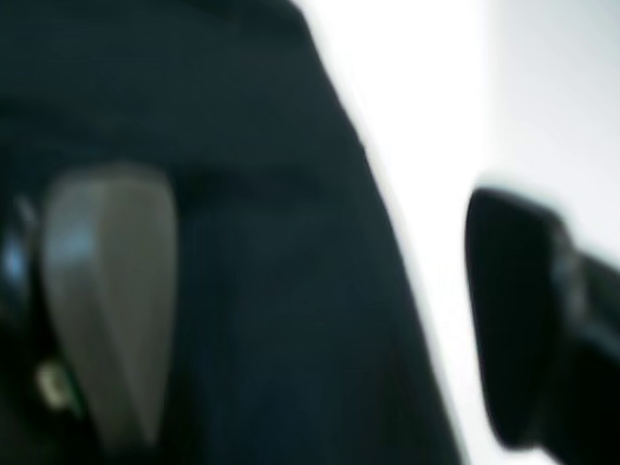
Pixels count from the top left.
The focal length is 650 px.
How far does the spot at pixel [552, 163] lie from the point of view of this shot?
Options: 479 millimetres | 313 millimetres | 134 millimetres | 205 millimetres
205 millimetres

Between the spot at pixel [491, 12] and the spot at pixel [299, 332], which is further from where the shot was taken?
Options: the spot at pixel [491, 12] | the spot at pixel [299, 332]
the spot at pixel [491, 12]

The spot at pixel [403, 46]: more than 87 millimetres from the lens or not?
Options: Yes | No
Yes

camera distance: the spot at pixel [281, 270] less than the spot at pixel [327, 24]?
Options: Yes | No
Yes

what is distance of the spot at pixel [317, 192] to the camera
Options: 77 millimetres | 164 millimetres | 36 millimetres
164 millimetres

